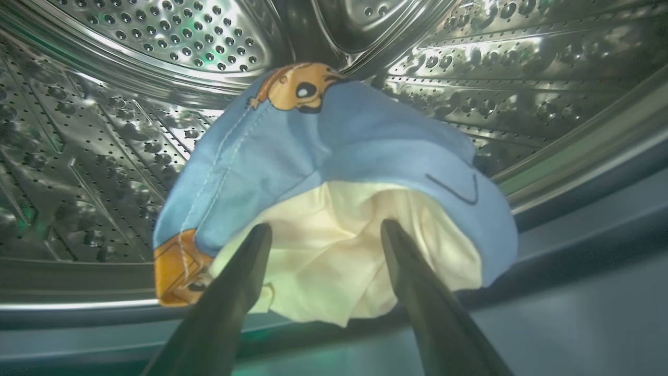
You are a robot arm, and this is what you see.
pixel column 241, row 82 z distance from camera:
31 centimeters
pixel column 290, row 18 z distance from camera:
27 centimeters
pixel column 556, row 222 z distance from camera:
9 centimeters
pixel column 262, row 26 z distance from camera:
27 centimeters
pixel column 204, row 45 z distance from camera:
28 centimeters
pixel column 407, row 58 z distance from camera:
30 centimeters
